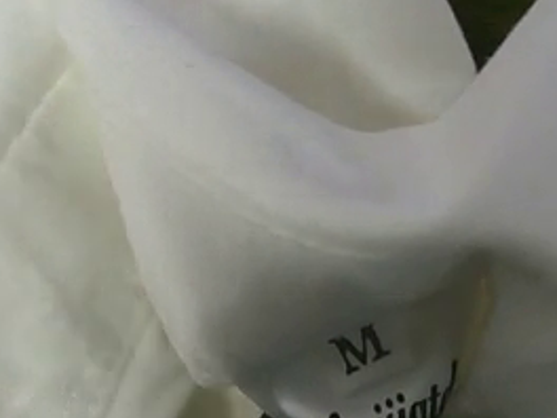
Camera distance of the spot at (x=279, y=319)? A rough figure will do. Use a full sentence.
The camera is separated from the spot at (x=279, y=319) by 11 centimeters.
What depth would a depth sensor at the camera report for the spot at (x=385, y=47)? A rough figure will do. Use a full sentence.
Looking through the camera, the spot at (x=385, y=47) is about 13 centimeters away.
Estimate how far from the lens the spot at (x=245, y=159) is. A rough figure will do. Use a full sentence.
The camera is separated from the spot at (x=245, y=159) by 11 centimeters.
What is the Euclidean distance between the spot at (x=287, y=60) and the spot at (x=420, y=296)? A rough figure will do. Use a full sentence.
The spot at (x=420, y=296) lies at a distance from the spot at (x=287, y=60) of about 5 centimeters.
